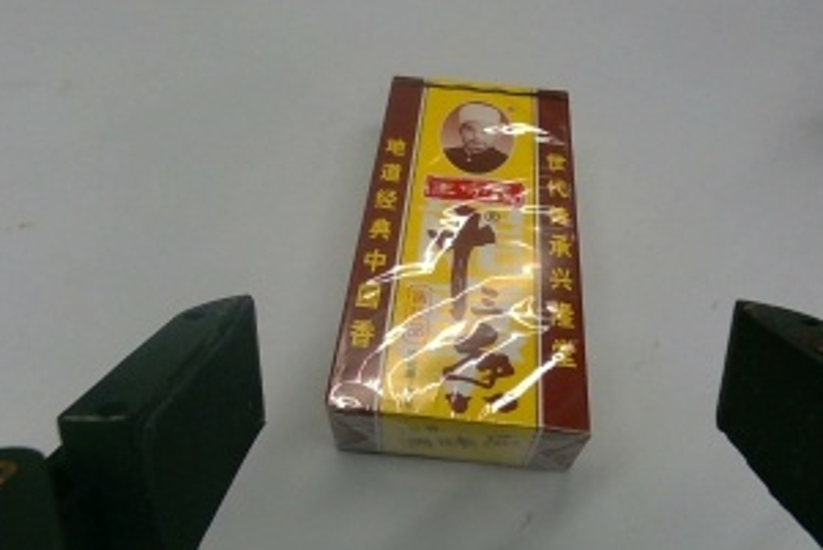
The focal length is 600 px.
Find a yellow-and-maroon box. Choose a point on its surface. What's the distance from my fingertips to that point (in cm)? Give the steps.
Where the fingertips would meet: pixel (482, 335), depth ≈ 11.4 cm
Yellow-and-maroon box: pixel (457, 384), depth ≈ 13.2 cm
Ahead = object depth − fingertip depth = 13.2 − 11.4 = 1.8 cm
Right of the fingertips ≈ -0.4 cm
Down from the fingertips ≈ 1.2 cm
Distance = √(ahead² + right² + down²) = √(1.8² + (-0.4)² + 1.2²) = 2.2 cm
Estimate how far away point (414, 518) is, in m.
0.139
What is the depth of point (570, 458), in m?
0.137
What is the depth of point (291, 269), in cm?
17.7
